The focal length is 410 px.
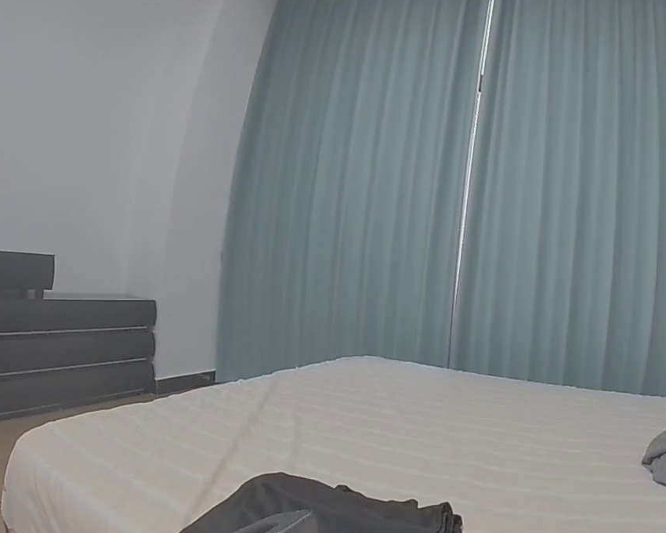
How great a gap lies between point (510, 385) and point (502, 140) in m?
1.250

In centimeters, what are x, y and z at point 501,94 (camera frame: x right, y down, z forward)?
(82.7, -93.4, 196.4)

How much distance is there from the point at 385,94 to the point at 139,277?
73.23 inches

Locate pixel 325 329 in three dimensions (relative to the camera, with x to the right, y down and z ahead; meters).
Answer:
(-0.049, 0.358, 2.402)

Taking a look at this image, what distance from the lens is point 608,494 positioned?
51.3cm

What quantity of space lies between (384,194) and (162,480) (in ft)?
6.218

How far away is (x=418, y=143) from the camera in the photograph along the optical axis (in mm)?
2194

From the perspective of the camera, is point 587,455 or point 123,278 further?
point 123,278

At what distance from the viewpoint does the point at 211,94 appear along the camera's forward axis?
2.711m

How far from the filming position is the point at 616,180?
1601 mm

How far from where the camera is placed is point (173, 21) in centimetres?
275.3

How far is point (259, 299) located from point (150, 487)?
2130 millimetres

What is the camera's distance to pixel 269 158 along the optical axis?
2.790 metres

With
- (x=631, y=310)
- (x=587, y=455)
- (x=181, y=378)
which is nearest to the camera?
(x=587, y=455)

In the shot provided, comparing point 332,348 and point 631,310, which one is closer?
point 631,310

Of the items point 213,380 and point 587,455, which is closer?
point 587,455

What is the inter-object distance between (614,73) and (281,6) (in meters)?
2.433

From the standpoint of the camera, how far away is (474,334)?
1921mm

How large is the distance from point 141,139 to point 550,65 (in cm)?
254.9

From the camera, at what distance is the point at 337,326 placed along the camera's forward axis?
2.357 meters

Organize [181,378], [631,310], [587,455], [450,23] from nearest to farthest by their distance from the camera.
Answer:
[587,455]
[631,310]
[450,23]
[181,378]

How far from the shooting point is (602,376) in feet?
5.084

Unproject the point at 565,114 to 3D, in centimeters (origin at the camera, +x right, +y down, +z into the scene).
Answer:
(110.1, -80.7, 177.0)
